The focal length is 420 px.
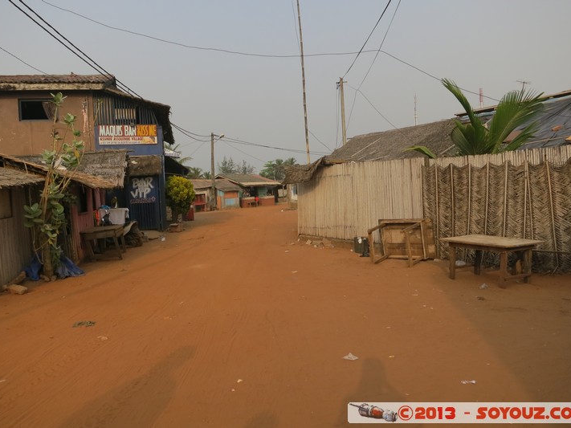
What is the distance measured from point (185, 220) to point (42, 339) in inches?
928

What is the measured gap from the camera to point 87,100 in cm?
1875

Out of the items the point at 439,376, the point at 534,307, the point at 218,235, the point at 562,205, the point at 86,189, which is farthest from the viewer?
the point at 218,235

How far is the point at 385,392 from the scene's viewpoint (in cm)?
382

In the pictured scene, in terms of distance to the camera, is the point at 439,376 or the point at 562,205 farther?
the point at 562,205

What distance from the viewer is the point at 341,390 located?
12.7 ft

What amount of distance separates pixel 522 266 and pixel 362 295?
10.1 ft

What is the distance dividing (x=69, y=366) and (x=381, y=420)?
11.4 feet

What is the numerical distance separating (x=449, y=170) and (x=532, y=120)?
6705mm

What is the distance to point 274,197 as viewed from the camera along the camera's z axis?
53.4m

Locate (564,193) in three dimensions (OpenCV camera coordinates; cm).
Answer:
(503, -36, 772)

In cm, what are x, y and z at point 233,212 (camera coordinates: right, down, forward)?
(-479, -14, 3805)

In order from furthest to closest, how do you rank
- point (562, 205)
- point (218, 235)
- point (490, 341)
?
point (218, 235)
point (562, 205)
point (490, 341)

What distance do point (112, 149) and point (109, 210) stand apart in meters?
3.20

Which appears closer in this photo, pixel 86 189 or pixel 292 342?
pixel 292 342

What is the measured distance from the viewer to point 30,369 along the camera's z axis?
15.2ft

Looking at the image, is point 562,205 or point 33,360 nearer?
point 33,360

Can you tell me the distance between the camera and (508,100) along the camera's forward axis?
950 centimetres

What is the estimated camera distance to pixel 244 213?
36029 mm

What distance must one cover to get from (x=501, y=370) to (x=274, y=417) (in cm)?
229

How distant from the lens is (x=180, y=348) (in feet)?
16.7

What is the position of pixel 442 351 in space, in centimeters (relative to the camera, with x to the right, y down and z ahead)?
(174, 153, 471)

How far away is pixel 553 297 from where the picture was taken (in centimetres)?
660
